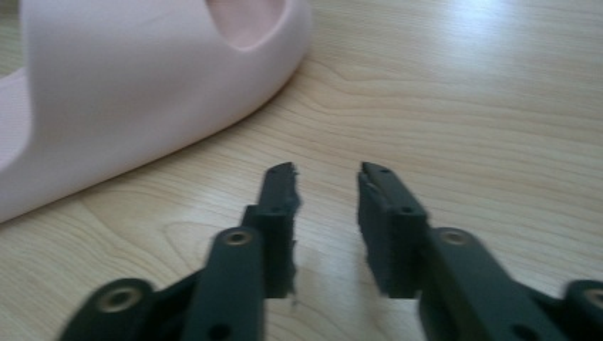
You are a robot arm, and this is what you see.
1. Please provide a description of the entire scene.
Two dark gripper jaws extend from the bottom of the view over a light surface with a wood-grain pattern. A pale pink slipper lies at the upper left, partly outside the frame. The right side of the surface is empty apart from the gripper and a faint patch of reflected light.
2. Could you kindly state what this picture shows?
The picture shows a pale pink slipper on a wood-patterned surface, with the open jaws of a dark gripper in the foreground.
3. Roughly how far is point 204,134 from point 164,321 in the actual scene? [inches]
4.6 inches
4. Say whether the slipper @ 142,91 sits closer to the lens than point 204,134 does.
yes
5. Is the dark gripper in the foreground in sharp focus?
No, the gripper appears somewhat blurred.
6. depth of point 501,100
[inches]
6.3 inches
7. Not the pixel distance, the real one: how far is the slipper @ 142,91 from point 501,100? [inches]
7.0 inches
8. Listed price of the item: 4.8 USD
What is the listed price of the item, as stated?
The listed price is 4.8 USD.
